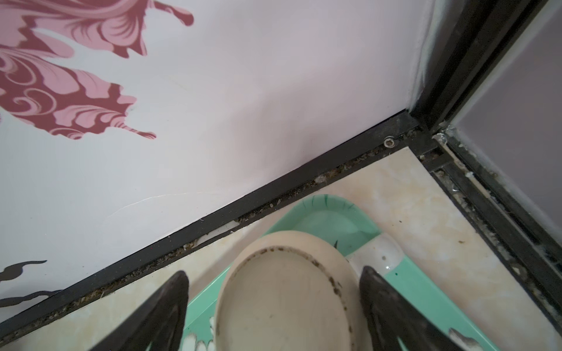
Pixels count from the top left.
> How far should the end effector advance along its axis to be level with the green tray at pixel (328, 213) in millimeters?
About 89 millimetres.
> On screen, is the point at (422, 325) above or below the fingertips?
Below.
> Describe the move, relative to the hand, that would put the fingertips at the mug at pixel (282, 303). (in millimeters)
Right 6 millimetres, down 11 millimetres, back 5 millimetres.
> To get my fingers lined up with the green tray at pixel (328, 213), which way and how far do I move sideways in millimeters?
Right 56 millimetres.
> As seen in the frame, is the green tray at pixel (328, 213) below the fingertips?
No.
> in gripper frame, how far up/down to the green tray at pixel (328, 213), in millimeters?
Down 36 millimetres.
